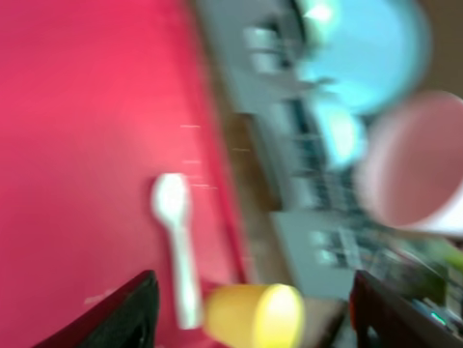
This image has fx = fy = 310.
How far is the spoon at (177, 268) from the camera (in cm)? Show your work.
Physical size ≈ 15.5 cm
Edges: (167, 173), (184, 329)
Size in the image = √((184 − 167)² + (329 − 173)²) = 157 px
Depth = focal length × physical size ÷ size in the image = 310 × 15.5 ÷ 157 = 30.6 cm
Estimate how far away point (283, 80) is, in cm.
37.6
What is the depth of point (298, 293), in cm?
50.4
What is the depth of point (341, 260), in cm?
44.1
